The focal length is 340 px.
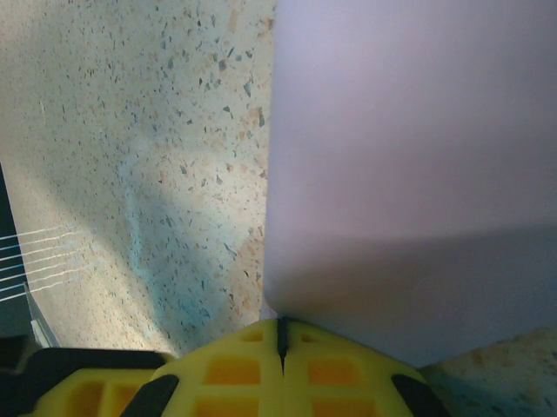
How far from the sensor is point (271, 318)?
98 millimetres

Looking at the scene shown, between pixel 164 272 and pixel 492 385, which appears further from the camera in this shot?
pixel 164 272

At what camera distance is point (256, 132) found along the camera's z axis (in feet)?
0.291

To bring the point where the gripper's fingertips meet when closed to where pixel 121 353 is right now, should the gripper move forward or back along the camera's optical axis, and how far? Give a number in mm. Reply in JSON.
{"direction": "forward", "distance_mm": 18}

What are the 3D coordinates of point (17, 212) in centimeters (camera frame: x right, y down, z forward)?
(-37.3, 0.1, 47.9)

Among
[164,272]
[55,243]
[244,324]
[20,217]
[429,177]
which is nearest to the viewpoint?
[429,177]

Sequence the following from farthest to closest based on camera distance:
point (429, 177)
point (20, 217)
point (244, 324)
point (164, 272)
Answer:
1. point (20, 217)
2. point (164, 272)
3. point (244, 324)
4. point (429, 177)

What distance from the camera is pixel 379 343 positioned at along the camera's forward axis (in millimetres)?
72

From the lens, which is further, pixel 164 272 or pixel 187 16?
pixel 164 272

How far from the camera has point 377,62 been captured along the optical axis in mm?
60

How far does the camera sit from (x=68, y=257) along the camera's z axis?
11.42 inches

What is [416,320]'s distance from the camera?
0.064 meters

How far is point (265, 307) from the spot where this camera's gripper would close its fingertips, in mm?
11

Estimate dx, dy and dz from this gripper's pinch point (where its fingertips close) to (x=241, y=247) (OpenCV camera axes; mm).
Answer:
(-13, -24, 10)

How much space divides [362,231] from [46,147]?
28.6 cm

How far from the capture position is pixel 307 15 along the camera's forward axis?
69mm

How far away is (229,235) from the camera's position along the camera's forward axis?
10.7 centimetres

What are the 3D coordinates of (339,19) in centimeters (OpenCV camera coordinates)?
(1.1, -3.6, 6.4)

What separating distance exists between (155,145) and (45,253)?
1.083ft

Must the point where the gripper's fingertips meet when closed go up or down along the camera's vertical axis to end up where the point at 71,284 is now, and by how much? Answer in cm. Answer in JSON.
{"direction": "down", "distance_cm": 3.1}

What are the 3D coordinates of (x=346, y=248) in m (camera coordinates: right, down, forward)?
(0.014, 0.008, 0.073)

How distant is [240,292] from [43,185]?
29.0cm

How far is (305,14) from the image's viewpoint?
0.227 feet

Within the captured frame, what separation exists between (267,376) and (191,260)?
2.96 inches

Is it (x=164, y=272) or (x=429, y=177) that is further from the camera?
(x=164, y=272)

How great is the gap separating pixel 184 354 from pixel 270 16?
138mm

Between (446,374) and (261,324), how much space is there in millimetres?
42
